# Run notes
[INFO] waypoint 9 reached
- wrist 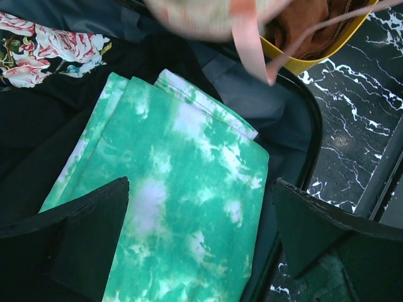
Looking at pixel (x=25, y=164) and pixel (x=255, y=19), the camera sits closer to pixel (x=255, y=19).
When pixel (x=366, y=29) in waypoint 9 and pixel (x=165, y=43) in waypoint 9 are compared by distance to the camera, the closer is pixel (x=165, y=43) in waypoint 9.
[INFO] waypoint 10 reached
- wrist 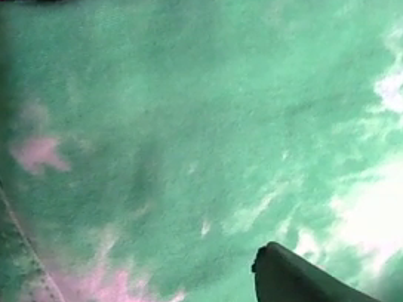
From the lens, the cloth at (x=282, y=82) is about 8 inches away.
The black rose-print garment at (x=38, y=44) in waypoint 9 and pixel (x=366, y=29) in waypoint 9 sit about 21 inches from each other.
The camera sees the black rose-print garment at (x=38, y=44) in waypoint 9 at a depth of 11 inches.
